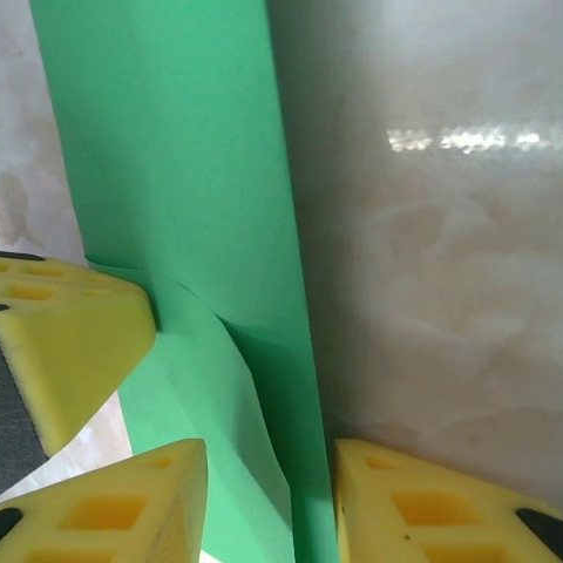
Give the two-axis move, ignoring depth, that centers the gripper on the paper at (x=174, y=154).
(A) left by 0.020 m, down by 0.055 m
(B) left by 0.020 m, up by 0.055 m
(C) right by 0.020 m, up by 0.055 m
(D) right by 0.020 m, down by 0.055 m
-> B
Find the depth of the paper at (x=174, y=154).
(A) 0.195 m
(B) 0.098 m
-> B
